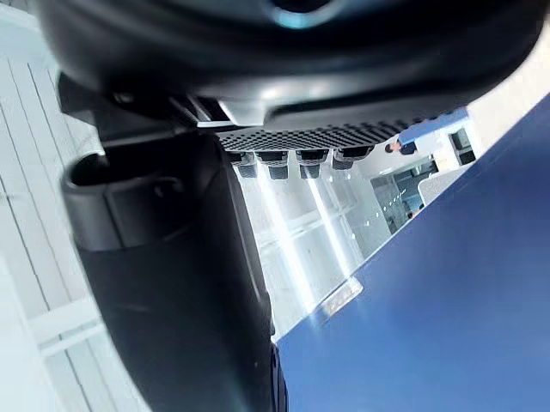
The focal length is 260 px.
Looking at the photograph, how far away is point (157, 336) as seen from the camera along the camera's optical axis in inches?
2.04

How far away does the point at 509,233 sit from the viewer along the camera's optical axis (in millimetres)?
146

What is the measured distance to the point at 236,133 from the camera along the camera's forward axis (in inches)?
3.07

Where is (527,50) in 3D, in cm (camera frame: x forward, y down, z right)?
(5.0, -3.2, 5.0)

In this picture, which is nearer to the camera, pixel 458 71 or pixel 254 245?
pixel 458 71

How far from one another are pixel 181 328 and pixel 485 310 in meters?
0.167

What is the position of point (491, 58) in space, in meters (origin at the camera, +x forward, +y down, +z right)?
(0.049, -0.029, 0.040)

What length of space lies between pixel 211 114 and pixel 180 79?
15 millimetres

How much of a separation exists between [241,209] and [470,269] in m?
0.151

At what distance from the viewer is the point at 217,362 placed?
55mm

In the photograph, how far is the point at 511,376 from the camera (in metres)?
0.132

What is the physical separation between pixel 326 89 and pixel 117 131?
4.1cm

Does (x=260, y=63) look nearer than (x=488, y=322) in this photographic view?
Yes

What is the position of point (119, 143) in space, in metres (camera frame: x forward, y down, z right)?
(0.048, -0.012, -0.030)

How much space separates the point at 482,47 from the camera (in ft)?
0.153

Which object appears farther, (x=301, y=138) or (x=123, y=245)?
(x=301, y=138)

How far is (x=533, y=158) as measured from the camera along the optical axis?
0.489 feet

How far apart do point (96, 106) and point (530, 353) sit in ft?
0.679

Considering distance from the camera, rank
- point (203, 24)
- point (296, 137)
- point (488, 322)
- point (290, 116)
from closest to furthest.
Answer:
point (203, 24) → point (290, 116) → point (296, 137) → point (488, 322)

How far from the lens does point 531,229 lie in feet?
0.463

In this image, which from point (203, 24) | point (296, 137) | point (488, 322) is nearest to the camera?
point (203, 24)

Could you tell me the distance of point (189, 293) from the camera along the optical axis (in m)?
0.050

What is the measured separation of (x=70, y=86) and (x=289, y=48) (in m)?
0.042
